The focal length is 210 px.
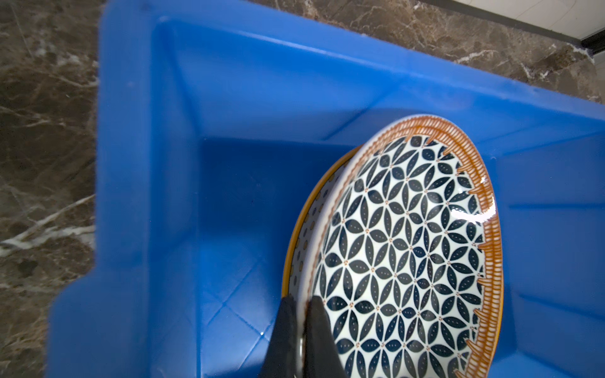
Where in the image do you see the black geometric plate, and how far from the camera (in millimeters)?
(406, 249), 176 millimeters

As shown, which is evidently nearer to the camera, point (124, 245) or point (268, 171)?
point (124, 245)

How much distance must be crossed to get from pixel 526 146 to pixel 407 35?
0.565 ft

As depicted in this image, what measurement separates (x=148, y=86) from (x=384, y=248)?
16.8 cm

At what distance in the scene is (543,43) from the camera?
0.34 m

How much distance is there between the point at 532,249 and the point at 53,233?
0.42 m

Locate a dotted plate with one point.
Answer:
(306, 225)

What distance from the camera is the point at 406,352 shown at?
0.554 ft

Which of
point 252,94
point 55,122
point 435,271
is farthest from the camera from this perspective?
point 435,271

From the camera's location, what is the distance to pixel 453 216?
0.19 meters

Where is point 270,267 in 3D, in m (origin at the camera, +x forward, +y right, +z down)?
(0.158, -0.022, 0.055)

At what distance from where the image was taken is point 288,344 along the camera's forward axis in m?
0.07

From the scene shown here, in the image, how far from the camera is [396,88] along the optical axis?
0.11m

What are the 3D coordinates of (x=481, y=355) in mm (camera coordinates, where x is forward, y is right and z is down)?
(177, 152, 130)

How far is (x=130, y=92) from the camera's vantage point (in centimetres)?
6.2

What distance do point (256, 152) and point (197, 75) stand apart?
0.07 meters

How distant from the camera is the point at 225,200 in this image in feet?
0.49

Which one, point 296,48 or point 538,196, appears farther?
point 538,196

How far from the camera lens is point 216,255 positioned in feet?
0.47
